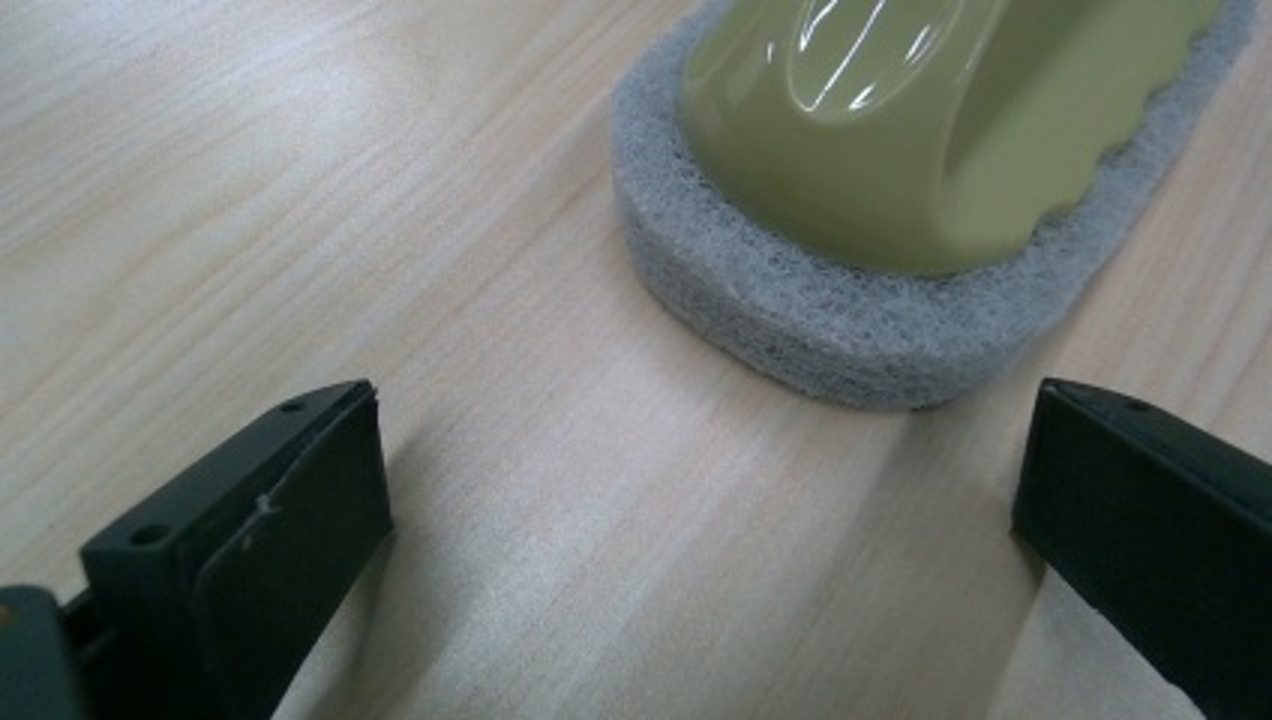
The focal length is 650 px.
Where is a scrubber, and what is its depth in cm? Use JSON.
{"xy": [841, 241], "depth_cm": 8.9}
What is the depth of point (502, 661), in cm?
9.0
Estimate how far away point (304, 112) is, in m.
0.13
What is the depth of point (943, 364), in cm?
8.9
